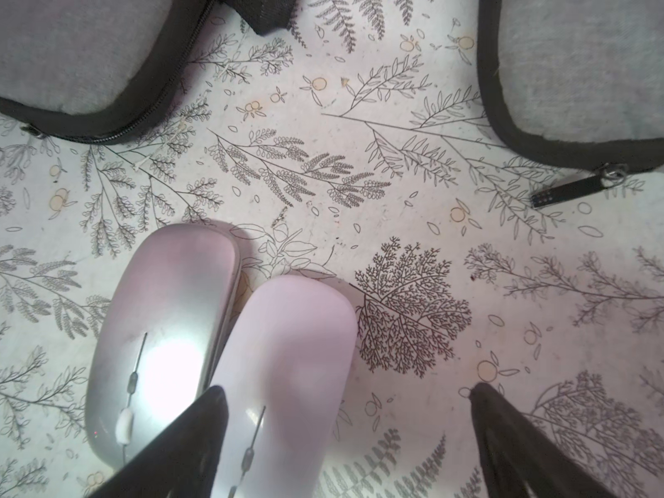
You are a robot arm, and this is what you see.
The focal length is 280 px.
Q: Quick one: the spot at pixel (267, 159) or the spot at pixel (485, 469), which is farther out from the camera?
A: spot at pixel (267, 159)
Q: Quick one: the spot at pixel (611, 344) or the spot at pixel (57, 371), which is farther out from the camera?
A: spot at pixel (57, 371)
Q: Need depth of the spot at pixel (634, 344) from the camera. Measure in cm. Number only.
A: 12
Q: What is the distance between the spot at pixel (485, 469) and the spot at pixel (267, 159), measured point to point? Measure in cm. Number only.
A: 16
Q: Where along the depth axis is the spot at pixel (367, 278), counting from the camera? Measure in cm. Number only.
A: 15
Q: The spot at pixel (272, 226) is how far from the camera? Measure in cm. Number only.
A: 16
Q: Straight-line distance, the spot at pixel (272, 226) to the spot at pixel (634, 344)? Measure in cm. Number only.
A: 19
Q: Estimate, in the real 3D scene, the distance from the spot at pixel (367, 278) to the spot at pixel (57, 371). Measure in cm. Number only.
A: 18
